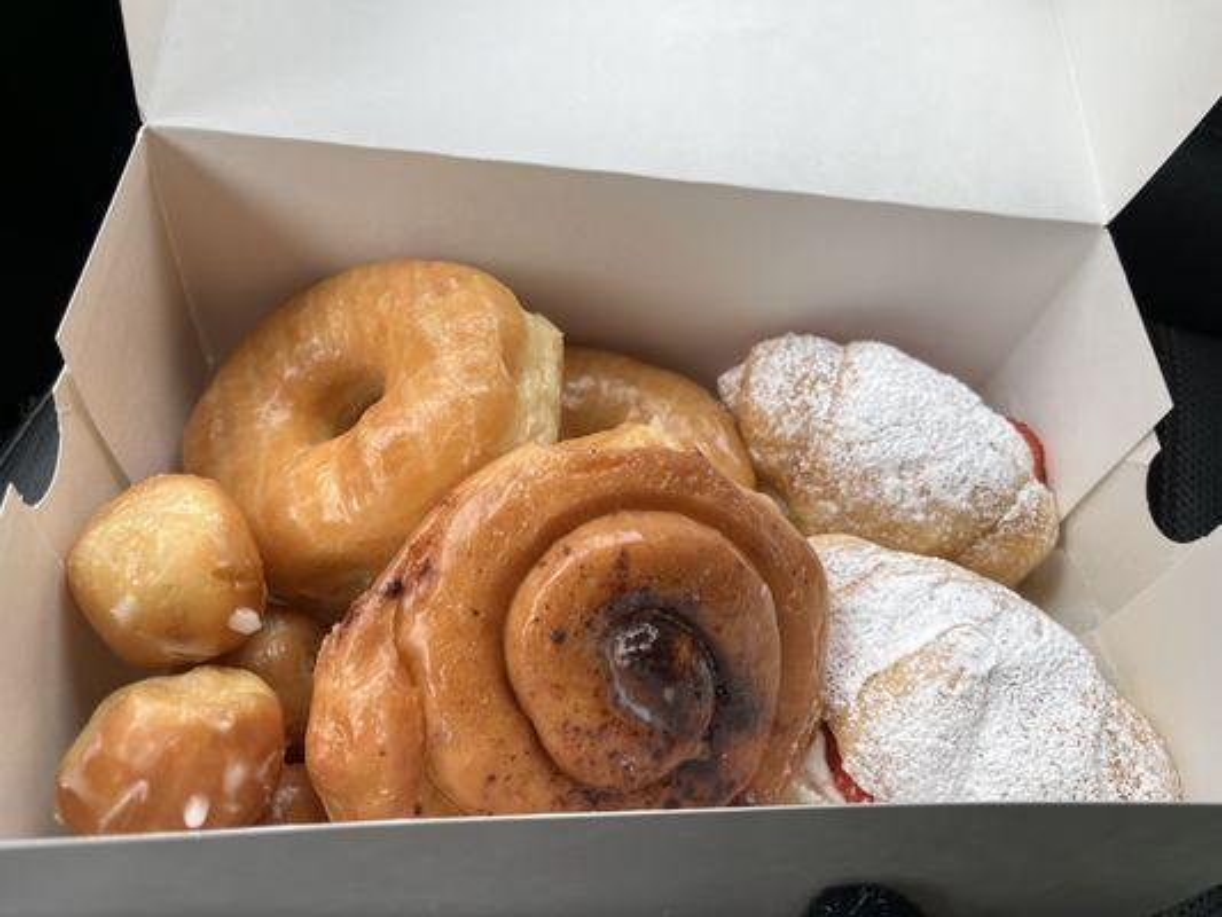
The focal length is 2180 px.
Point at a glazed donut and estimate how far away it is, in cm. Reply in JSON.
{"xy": [576, 647], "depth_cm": 47.1}
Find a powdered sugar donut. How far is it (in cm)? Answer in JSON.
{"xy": [964, 693], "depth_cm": 50.7}
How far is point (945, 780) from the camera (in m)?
0.502
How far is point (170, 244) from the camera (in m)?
0.562
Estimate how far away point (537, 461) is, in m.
0.487
